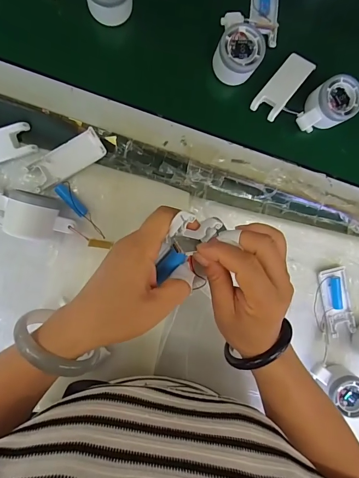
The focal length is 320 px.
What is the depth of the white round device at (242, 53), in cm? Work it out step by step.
Endpoints: (238, 11), (238, 85)
Actual size ≈ 9.9 cm
Size in pixels = 85 - 11 = 74 px
Depth = focal length * actual size / size in pixels = 320 * 9.9 / 74 = 42.8 cm
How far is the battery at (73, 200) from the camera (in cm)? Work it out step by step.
Endpoints: (57, 185), (86, 215)
Actual size ≈ 5.5 cm
Size in pixels = sqrt((86 - 57)^2 + (215 - 185)^2) = 42 px
Depth = focal length * actual size / size in pixels = 320 * 5.5 / 42 = 41.9 cm
